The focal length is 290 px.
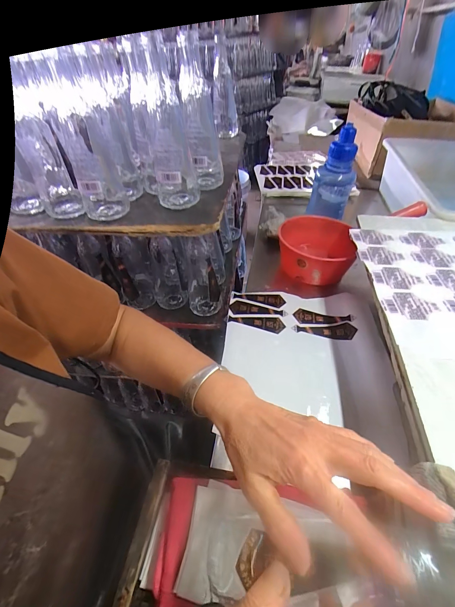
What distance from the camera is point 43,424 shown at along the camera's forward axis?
21.5cm

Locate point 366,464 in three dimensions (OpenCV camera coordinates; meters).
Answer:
(0.098, 0.114, 0.204)

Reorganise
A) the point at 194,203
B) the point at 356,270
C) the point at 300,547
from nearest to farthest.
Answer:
the point at 300,547 < the point at 194,203 < the point at 356,270

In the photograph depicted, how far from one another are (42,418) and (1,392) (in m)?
0.035

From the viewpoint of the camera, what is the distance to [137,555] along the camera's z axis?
0.837 feet

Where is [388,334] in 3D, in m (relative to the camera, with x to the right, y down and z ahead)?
(0.207, 0.040, 0.371)

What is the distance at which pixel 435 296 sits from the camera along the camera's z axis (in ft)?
1.345

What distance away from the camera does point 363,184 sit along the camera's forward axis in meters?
1.095

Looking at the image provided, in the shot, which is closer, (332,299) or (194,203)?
(194,203)

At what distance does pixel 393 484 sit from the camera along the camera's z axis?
0.197m

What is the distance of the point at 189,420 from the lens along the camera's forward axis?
1.701ft

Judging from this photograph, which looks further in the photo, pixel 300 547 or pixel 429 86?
pixel 429 86

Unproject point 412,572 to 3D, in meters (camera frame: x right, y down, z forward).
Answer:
(0.115, 0.167, 0.179)

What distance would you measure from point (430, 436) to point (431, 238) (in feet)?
1.315

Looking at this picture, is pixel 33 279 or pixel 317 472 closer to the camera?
pixel 317 472

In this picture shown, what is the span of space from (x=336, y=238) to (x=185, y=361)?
51.3 centimetres

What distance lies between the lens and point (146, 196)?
51.0 cm

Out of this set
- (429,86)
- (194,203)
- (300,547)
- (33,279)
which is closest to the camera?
(300,547)

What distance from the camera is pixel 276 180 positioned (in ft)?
3.262

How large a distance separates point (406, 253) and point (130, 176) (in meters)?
0.493

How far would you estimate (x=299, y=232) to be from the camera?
26.45 inches

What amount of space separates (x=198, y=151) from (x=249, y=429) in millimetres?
428

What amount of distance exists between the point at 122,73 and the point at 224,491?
57.6cm
